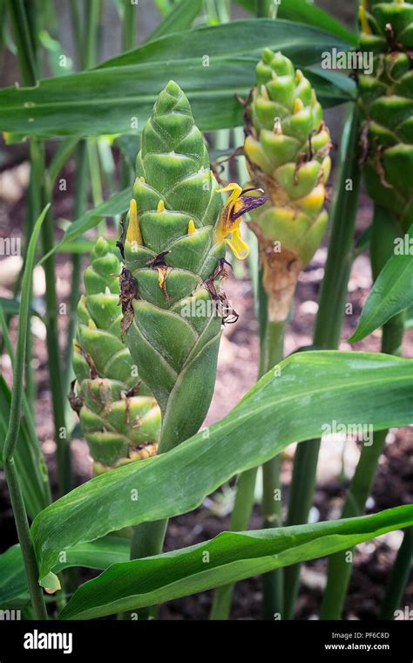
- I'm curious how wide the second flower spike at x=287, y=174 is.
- 3.5 centimetres
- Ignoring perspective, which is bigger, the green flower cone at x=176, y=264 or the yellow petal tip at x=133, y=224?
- The green flower cone
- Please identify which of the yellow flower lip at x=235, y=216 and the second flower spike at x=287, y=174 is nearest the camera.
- The yellow flower lip
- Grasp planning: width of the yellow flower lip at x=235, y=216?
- 1.6 centimetres
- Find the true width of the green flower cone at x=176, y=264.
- 4.1 centimetres
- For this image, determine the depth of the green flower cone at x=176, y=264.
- 40.4 centimetres
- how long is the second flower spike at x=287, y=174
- 11.7 centimetres
